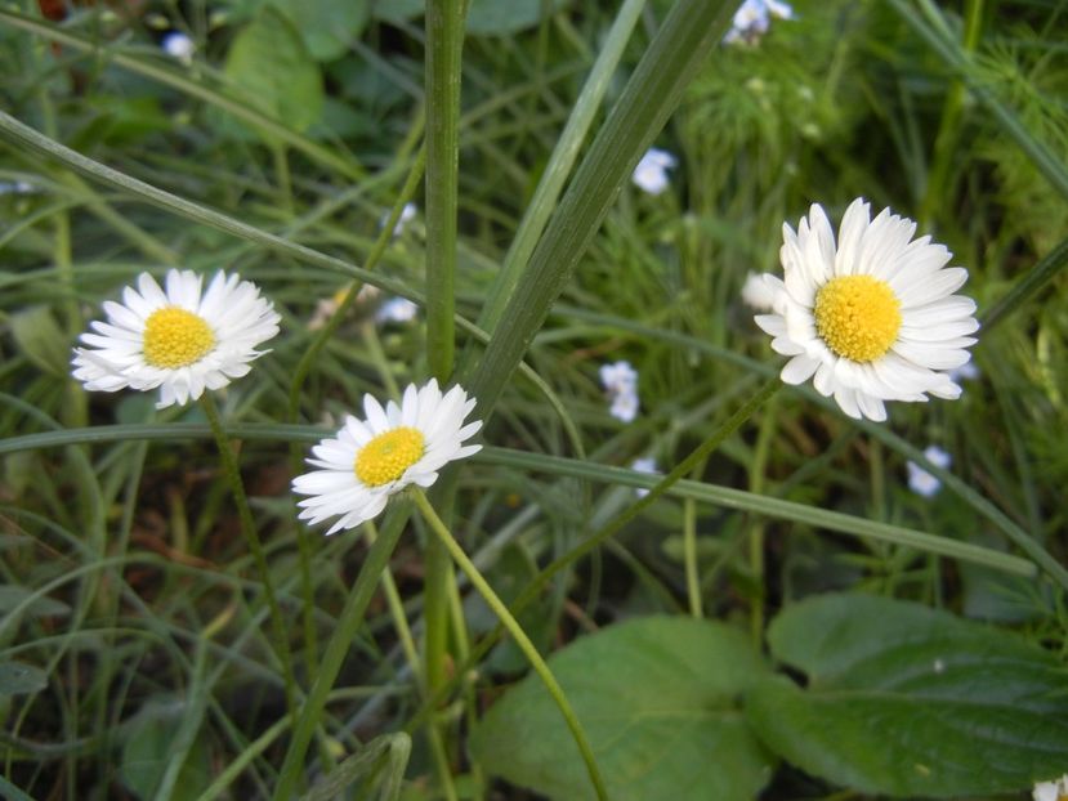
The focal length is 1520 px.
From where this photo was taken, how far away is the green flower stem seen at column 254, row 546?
It's about 15.9 centimetres away.
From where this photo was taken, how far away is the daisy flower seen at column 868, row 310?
It's about 14.5 centimetres away.
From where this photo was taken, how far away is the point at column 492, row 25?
It's about 27.3 centimetres away.
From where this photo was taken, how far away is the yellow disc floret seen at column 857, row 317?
It's about 14.4 centimetres away.
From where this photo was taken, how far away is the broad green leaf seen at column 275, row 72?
It's about 26.4 centimetres away.
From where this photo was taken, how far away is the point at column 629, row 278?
It's about 25.0 centimetres away.
